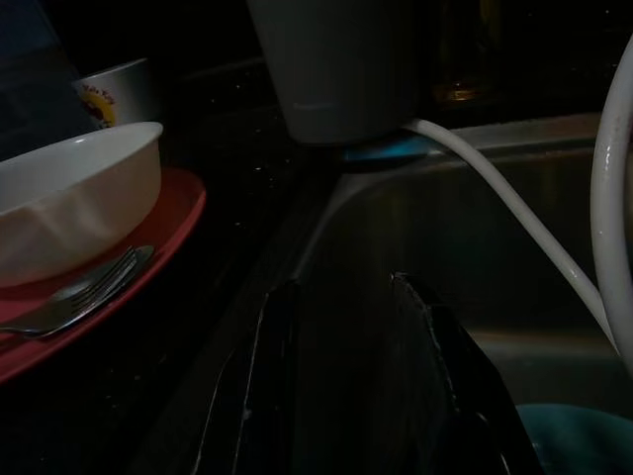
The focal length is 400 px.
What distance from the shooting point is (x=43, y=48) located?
1.293 feet

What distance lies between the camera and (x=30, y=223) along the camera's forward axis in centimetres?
17.0

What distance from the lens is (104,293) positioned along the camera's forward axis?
16.9 cm

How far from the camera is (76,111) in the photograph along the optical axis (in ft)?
1.444

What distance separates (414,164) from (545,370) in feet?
0.639

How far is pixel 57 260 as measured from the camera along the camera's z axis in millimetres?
189

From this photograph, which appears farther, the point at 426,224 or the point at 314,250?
the point at 426,224

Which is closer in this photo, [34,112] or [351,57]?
[351,57]

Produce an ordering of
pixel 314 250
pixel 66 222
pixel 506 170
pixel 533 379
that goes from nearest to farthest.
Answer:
pixel 66 222 < pixel 314 250 < pixel 506 170 < pixel 533 379

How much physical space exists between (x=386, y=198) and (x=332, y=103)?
3.06 inches

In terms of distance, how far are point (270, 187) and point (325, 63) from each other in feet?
0.289

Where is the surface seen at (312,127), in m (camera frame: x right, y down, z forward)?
(-0.003, -0.072, 0.290)

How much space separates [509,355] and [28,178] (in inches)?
15.29

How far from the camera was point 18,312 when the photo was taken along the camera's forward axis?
191 mm

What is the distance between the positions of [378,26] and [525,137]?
12.8 centimetres

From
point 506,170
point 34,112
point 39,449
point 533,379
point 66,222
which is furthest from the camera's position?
point 34,112

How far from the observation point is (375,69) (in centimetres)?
26.2

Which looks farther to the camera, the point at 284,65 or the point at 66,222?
the point at 284,65

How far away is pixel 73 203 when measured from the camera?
6.92 inches

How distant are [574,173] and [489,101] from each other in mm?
77

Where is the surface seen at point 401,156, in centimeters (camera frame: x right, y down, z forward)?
(6.4, -5.3, 30.4)

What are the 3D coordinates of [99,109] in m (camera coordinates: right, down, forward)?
(-0.224, -0.121, 0.414)

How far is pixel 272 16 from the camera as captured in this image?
26.1 centimetres
